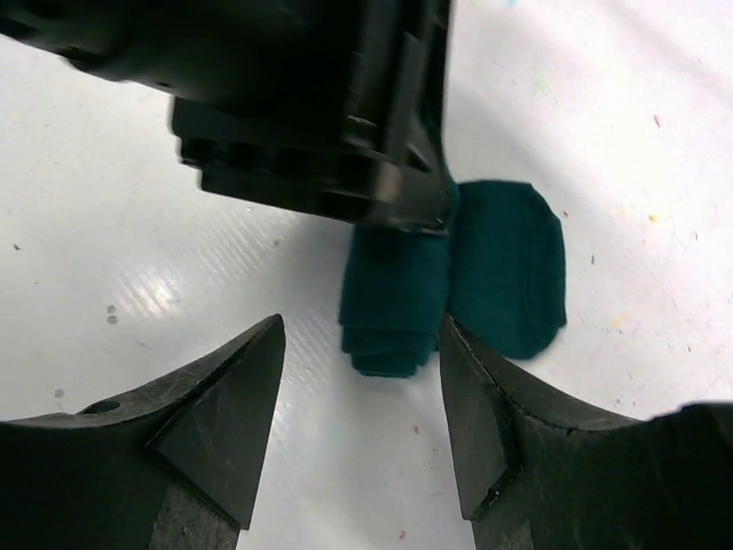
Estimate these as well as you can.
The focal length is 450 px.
Prompt: Sideways, where's the teal fabric at (x=495, y=274) compared to the fingertips? In cm, please. Use signs: + is right.
Response: 5.8

Prompt: Robot, how far forward along the gripper's axis is the teal fabric at (x=495, y=274) from your fingertips? In cm, please.
Response: 4.7

